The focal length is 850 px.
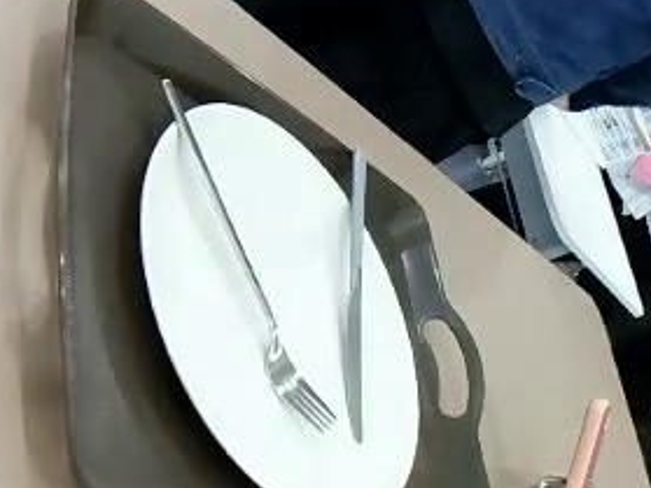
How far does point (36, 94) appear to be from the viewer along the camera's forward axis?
15.70 inches

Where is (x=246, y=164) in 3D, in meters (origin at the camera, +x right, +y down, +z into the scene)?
(-0.048, -0.047, 0.504)

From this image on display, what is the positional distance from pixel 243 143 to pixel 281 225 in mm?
55

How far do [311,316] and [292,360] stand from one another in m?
0.043

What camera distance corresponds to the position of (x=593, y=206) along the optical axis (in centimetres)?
170.9

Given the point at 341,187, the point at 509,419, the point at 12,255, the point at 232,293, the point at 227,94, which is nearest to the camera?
the point at 12,255

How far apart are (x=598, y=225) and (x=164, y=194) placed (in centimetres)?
140.8

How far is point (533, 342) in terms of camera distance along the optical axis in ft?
3.062

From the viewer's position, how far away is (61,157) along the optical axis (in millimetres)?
370

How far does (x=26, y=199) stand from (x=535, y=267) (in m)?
0.795

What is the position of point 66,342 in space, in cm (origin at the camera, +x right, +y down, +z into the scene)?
(-10.5, 3.7, 33.1)

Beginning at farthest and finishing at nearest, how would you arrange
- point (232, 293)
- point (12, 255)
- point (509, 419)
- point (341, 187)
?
point (509, 419), point (341, 187), point (232, 293), point (12, 255)

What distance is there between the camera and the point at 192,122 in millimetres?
467

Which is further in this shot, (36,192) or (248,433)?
(248,433)

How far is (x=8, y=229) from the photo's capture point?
1.157ft

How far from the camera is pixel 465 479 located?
61.0 cm

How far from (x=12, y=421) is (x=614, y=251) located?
1.618 meters

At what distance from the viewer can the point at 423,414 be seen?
61.1 centimetres

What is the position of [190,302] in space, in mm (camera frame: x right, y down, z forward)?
(-67, 28, 415)

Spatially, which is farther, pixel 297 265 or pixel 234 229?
pixel 297 265

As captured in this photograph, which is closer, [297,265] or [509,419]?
[297,265]

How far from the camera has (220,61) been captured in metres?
0.507

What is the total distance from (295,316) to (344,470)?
94 millimetres
